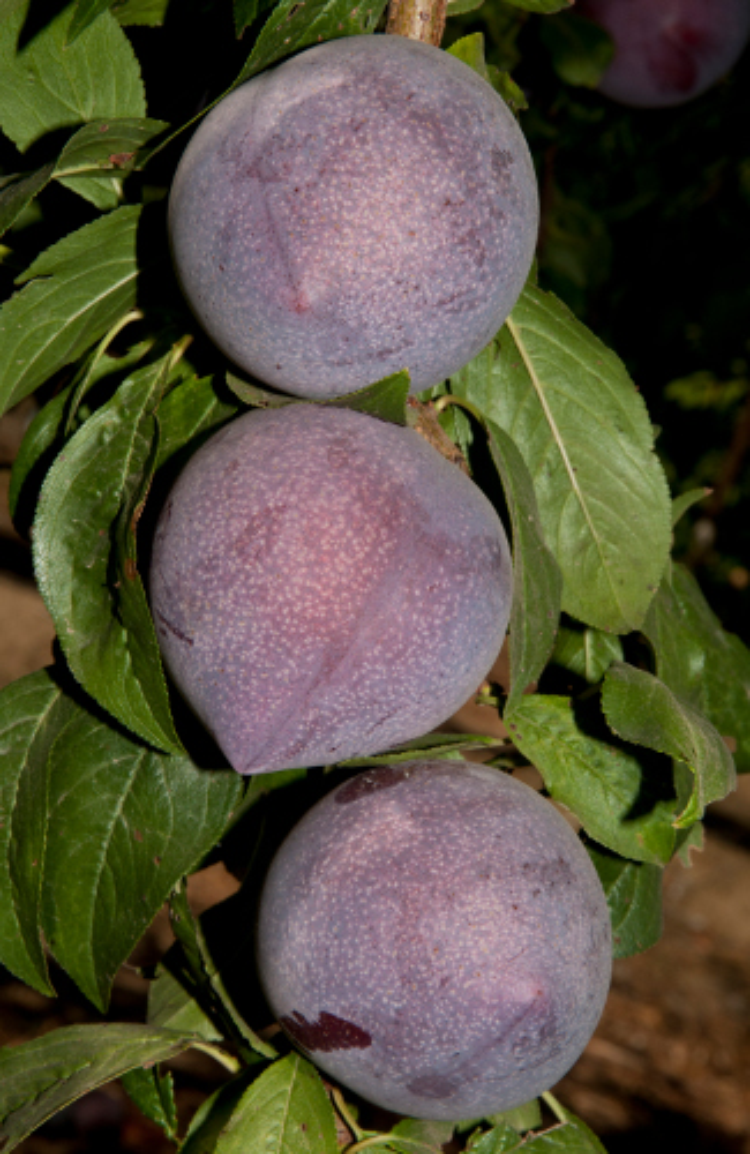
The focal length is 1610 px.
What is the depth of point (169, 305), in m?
0.298
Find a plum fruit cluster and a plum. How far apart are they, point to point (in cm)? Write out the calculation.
Plum fruit cluster: at (372, 573), depth ≈ 25.5 cm
Plum: at (354, 215), depth ≈ 24.9 cm
Gap in the image plane ≈ 5.5 cm
Depth gap = 25.5 − 24.9 = 0.6 cm
Total distance = √(gap in the image plane² + depth gap²) = √(5.5² + 0.6²) = 5.5 cm
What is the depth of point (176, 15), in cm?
31.6
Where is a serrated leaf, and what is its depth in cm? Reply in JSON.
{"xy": [107, 559], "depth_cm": 27.8}
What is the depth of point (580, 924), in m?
0.280
